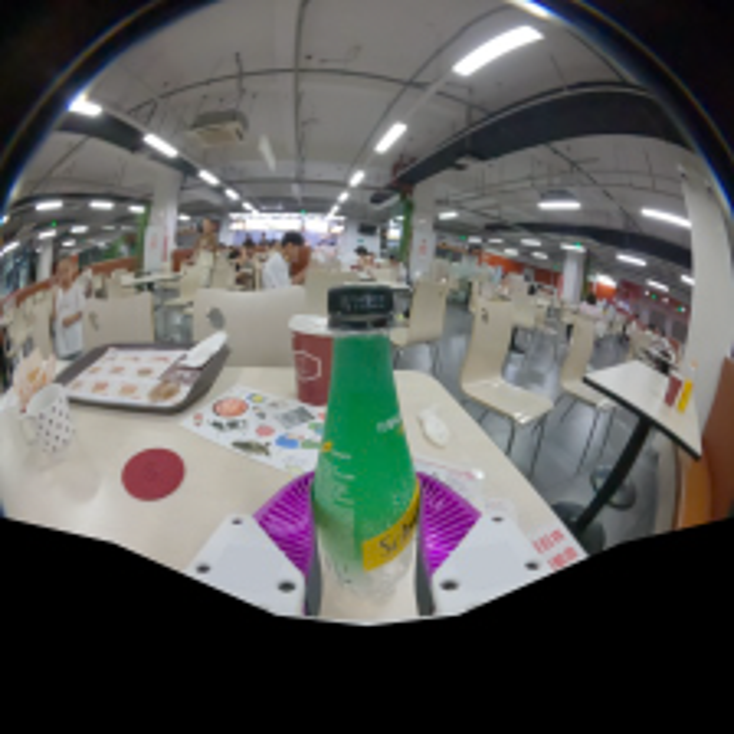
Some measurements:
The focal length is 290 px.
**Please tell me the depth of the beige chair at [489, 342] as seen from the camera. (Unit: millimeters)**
~1323 mm

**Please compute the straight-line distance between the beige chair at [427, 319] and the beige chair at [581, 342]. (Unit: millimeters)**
~1086 mm

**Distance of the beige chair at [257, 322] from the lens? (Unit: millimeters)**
~764 mm

